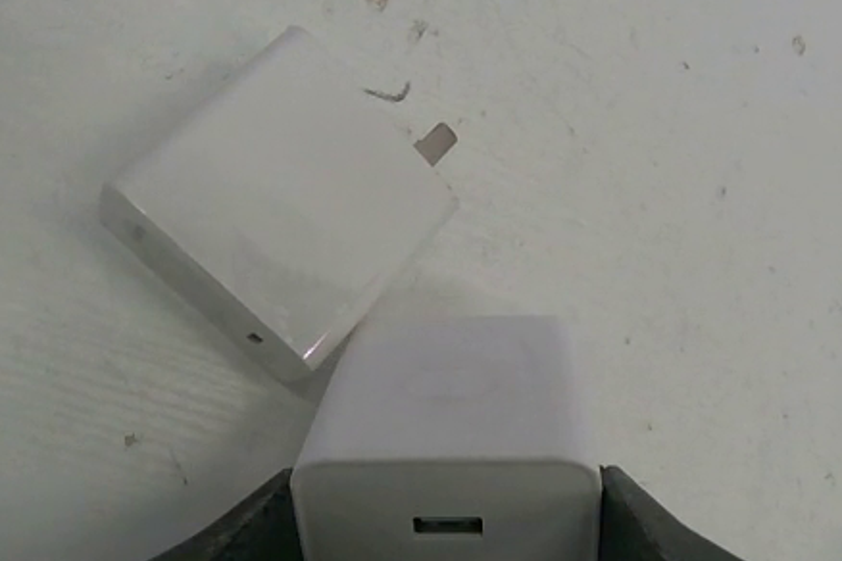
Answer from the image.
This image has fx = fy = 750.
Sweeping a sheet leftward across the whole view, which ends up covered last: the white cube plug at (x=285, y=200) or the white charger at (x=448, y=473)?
the white cube plug
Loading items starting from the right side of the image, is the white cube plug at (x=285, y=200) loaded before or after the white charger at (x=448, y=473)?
after
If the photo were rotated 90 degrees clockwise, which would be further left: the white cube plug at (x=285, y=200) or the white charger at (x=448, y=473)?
the white charger
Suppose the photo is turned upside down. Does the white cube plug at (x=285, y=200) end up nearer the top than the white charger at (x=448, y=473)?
no
